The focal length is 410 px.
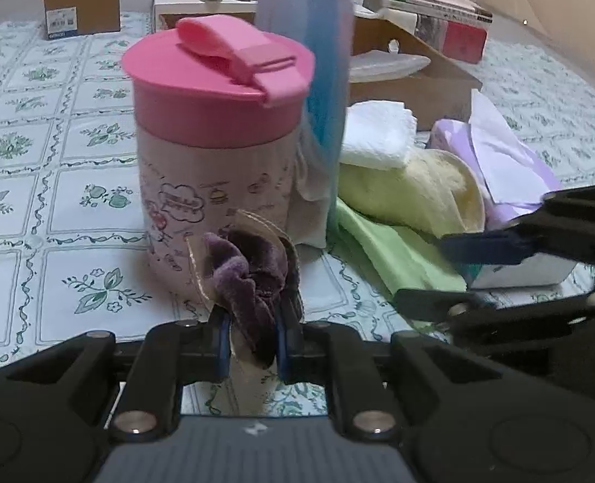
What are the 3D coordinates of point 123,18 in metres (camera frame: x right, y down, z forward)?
(-0.296, -0.386, 0.583)

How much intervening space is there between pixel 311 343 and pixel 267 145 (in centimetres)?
9.7

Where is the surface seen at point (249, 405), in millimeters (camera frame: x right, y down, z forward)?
(-22, 83, 191)

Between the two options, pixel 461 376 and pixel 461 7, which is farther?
pixel 461 7

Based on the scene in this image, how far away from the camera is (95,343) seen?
0.084m

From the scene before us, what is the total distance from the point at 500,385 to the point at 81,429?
0.248 ft

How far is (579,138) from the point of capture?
20.73 inches

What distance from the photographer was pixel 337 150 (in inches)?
8.48

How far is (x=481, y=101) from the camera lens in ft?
0.986

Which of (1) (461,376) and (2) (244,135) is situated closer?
(1) (461,376)

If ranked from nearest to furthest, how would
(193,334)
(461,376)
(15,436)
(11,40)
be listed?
1. (15,436)
2. (461,376)
3. (193,334)
4. (11,40)

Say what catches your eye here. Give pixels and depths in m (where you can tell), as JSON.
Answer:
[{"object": "dark purple velvet scrunchie", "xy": [247, 281]}, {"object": "light blue disposable face mask", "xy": [316, 79]}, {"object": "lilac tissue pack", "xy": [507, 167], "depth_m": 0.263}, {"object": "folded white cloth", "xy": [378, 131], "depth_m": 0.257}, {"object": "pale yellow fluffy towel", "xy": [430, 189], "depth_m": 0.252}, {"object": "bright pink flip lid", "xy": [219, 111], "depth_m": 0.151}]

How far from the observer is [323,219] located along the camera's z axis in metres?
0.251

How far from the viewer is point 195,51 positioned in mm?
165

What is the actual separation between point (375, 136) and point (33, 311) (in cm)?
23.7

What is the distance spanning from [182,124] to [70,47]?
468 mm

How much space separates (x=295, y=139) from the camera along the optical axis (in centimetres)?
19.1

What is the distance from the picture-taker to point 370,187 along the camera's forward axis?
269 millimetres
